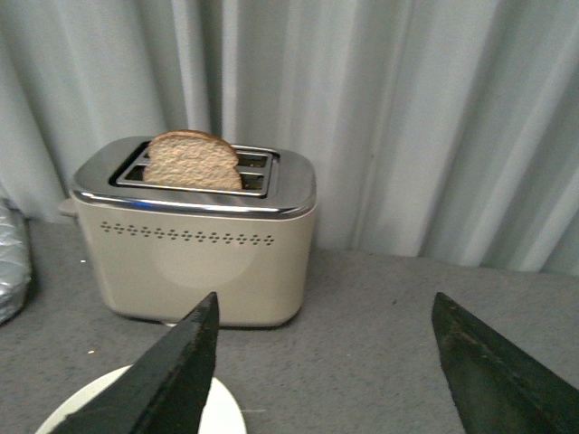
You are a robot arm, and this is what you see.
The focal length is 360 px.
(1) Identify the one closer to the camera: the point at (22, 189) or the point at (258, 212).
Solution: The point at (258, 212)
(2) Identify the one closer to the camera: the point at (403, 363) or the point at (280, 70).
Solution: The point at (403, 363)
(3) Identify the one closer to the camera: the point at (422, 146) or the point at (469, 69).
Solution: The point at (469, 69)
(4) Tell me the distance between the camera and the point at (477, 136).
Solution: ~51.6 cm
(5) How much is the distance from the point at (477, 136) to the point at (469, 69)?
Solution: ~12.0 cm
